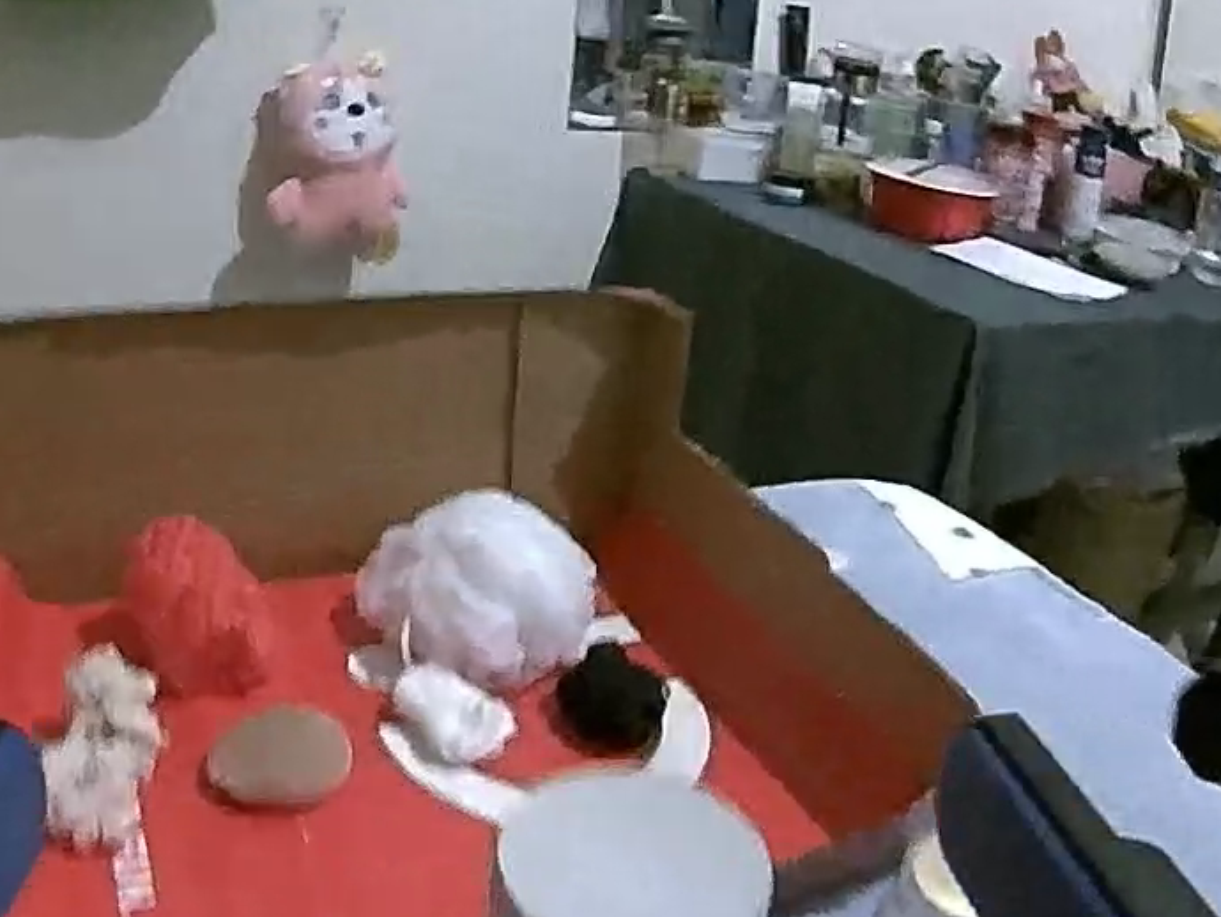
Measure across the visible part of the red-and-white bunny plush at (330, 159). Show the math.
Actual size ~ 22.3 cm
Edges: (316, 64), (343, 247)
Size in pixels = sqrt((343 - 316)**2 + (247 - 64)**2) = 185 px
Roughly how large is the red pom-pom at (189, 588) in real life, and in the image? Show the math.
Actual size ~ 7.6 cm
Edges: (163, 517), (228, 693)
Size in pixels = sqrt((228 - 163)**2 + (693 - 517)**2) = 188 px
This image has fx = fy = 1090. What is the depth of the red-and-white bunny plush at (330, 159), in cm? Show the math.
Depth = focal length * actual size / size in pixels = 1090 * 22.3 / 185 = 131.4 cm
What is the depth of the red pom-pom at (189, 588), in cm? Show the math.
Depth = focal length * actual size / size in pixels = 1090 * 7.6 / 188 = 44.1 cm
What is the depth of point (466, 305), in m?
0.493
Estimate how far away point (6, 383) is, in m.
0.431
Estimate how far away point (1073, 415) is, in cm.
100.8
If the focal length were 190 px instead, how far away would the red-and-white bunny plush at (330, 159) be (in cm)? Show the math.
Depth = focal length * actual size / size in pixels = 190 * 22.3 / 185 = 22.9 cm
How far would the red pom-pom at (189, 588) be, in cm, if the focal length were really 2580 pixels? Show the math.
Depth = focal length * actual size / size in pixels = 2580 * 7.6 / 188 = 104.3 cm
